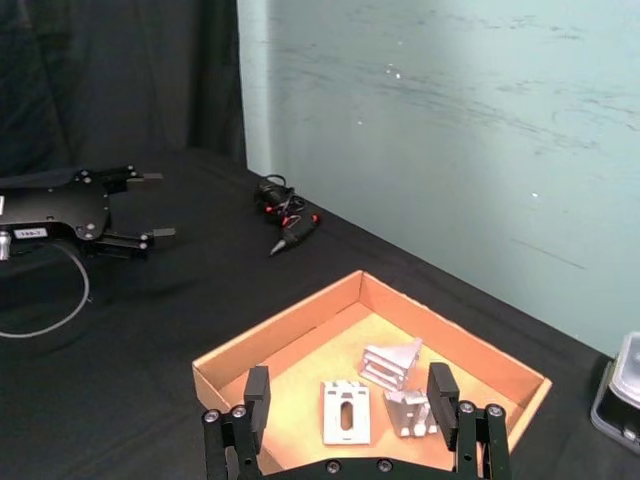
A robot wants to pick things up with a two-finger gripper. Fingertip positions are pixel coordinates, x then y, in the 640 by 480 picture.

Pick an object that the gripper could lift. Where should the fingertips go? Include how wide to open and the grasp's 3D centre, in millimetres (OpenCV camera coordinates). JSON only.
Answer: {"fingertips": [[309, 417], [380, 420]], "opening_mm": 55, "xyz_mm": [20, 138, 302]}

